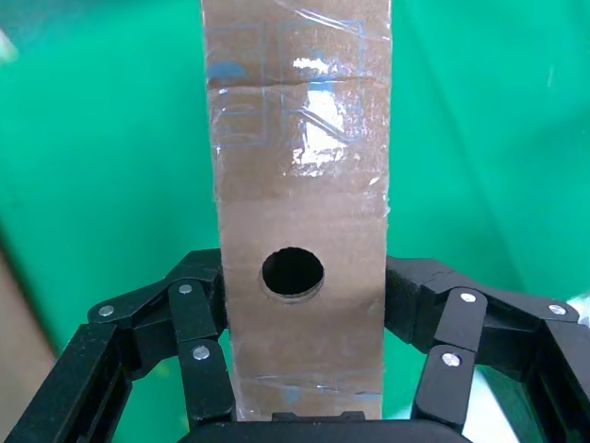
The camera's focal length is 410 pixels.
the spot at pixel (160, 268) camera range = 0.47m
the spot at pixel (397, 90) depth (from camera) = 0.54m
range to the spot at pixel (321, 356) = 0.13m
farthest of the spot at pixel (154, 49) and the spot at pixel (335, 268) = The spot at pixel (154, 49)
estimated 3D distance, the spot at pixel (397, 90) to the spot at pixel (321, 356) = 0.47m
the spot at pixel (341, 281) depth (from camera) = 0.13m
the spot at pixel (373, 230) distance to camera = 0.13m
